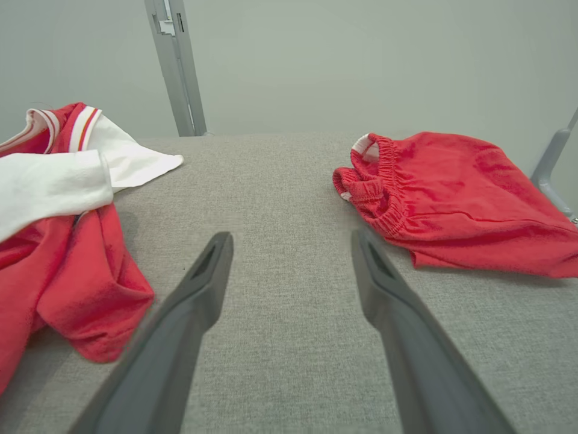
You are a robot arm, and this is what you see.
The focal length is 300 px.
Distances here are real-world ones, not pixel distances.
The direct distance between pixel x=257, y=293 and pixel x=10, y=398 works out to 6.4 inches.
Seen from the camera, pixel x=262, y=82 lies at a depth of 25.5 inches.
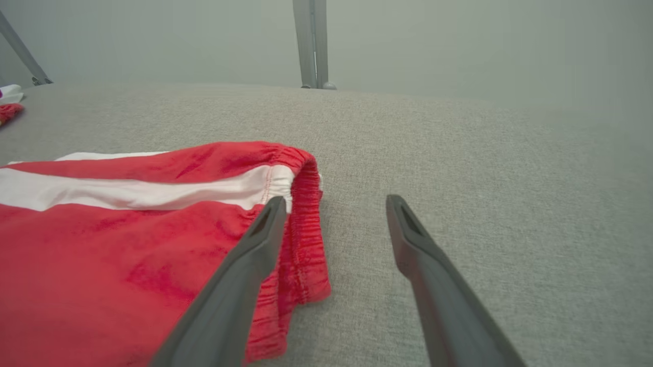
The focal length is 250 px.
The direct distance between pixel x=525, y=257 and pixel x=598, y=168 works out to 5.9 inches.
Seen from the camera, pixel x=598, y=168 lies at a depth of 8.6 inches.
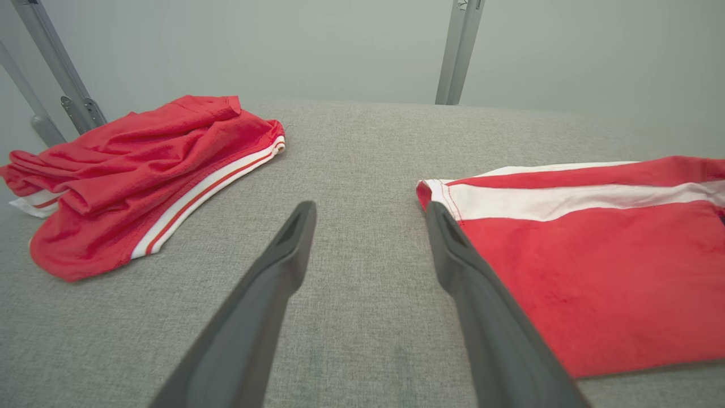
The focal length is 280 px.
The direct distance between pixel x=425, y=92 and pixel x=479, y=166 works out to 18.8 inches.
Seen from the camera, pixel x=512, y=89 lies at a depth of 27.1 inches.
